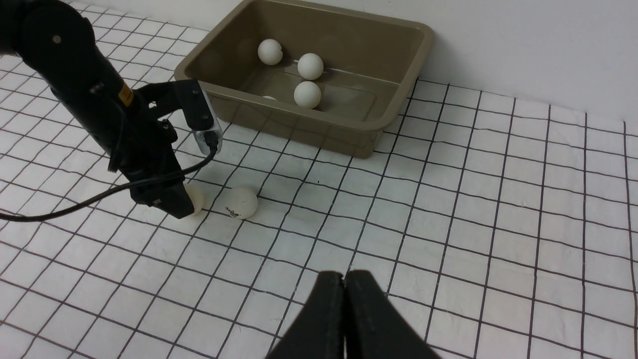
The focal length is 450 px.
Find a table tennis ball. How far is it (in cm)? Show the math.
Pixel: (269, 50)
Endpoints: (270, 39), (270, 65)
Size in the image = 65 - 39 = 26 px
Physical size ≈ 4.0 cm
Depth = focal length × physical size / size in the image = 450 × 4.0 / 26 = 69.2 cm
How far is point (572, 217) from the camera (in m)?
0.527
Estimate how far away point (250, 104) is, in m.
0.563
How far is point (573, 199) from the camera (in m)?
0.543
